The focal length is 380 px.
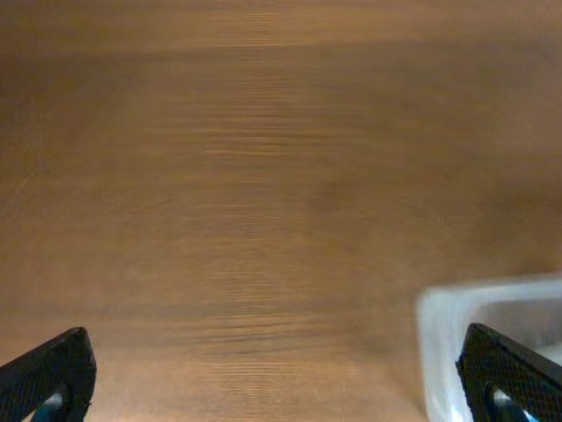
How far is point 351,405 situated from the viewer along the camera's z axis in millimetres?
310

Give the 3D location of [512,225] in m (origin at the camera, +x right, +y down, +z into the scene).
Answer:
(0.197, 0.012, 0.322)

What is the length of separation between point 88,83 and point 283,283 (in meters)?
0.264

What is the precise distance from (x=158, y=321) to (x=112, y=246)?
0.257 ft

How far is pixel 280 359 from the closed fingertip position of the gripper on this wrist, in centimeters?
24.0

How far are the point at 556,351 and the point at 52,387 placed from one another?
0.363 meters

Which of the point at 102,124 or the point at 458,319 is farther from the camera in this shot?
the point at 102,124

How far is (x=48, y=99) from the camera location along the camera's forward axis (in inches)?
14.24

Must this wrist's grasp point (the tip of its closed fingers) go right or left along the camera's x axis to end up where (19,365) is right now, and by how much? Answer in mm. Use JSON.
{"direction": "left", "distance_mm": 50}

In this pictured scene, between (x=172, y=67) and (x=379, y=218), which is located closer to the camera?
(x=379, y=218)

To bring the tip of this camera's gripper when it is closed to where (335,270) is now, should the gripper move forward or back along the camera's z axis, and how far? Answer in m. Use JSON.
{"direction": "forward", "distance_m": 0.231}

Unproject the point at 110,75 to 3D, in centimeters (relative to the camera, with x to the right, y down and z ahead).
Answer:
(-16.3, -12.9, 36.2)

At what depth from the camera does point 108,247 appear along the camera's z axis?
33.9cm

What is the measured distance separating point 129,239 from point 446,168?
0.944 ft

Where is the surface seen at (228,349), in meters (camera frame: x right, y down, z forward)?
(-0.044, 0.117, 0.321)

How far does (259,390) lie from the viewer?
315mm

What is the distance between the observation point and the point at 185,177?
34.4 cm

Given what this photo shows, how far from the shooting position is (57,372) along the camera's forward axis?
3.14 inches

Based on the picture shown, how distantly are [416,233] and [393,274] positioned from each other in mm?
40

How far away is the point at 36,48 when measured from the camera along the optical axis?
370mm

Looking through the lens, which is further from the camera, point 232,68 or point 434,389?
point 232,68

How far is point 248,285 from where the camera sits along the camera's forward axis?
1.075 ft

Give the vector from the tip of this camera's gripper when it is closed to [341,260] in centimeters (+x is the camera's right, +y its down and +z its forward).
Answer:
(5.3, 0.9, 23.1)

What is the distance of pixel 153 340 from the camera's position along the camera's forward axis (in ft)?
1.067

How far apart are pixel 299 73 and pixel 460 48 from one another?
0.492 ft
